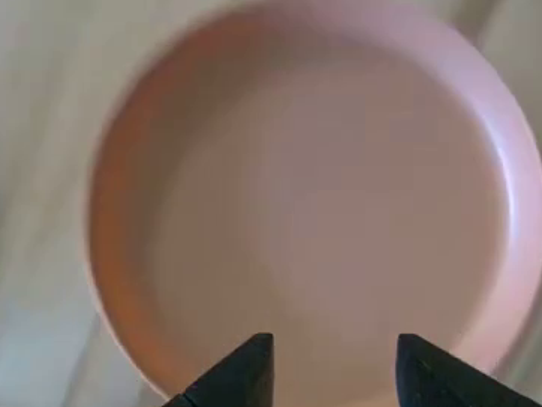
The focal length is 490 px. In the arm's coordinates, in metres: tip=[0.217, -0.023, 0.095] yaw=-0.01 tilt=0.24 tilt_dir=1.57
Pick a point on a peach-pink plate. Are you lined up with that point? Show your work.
Peach-pink plate: pixel (318, 207)
Spot straight below the gripper: (321, 286)
Offset right in the picture: about -0.001 m
Offset up in the picture: about 0.036 m
Picture right, in the arm's axes = (cos(yaw), sin(yaw)) = (cos(-0.01), sin(-0.01)) = (1.000, -0.010)
Picture up, in the arm's axes = (-sin(yaw), cos(yaw)) = (0.010, 1.000)
Move = offset right * picture right + offset up * picture up = -0.001 * (1.000, -0.010) + 0.036 * (0.010, 1.000) = (-0.001, 0.036) m
Goal = tip + move = (0.217, -0.023) + (-0.001, 0.036) = (0.216, 0.013) m
Length of the move = sqrt((-0.001)^2 + 0.036^2) = 0.036 m
Lined up (within 0.02 m)? 0.036 >= 0.02, so no
